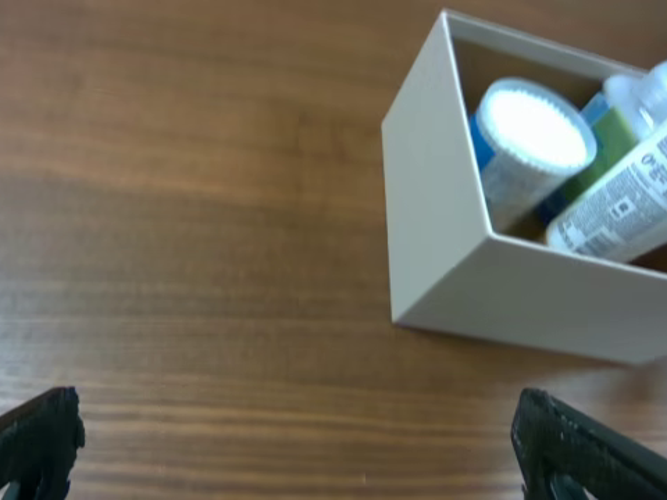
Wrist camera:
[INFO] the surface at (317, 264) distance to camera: 291 millimeters
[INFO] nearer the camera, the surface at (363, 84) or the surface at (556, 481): the surface at (556, 481)
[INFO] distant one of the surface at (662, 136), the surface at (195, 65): the surface at (195, 65)
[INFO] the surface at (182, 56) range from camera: 357 millimeters
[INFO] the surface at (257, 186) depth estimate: 309 millimeters
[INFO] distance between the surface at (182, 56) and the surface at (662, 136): 331 millimeters
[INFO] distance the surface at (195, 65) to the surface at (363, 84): 147 millimeters
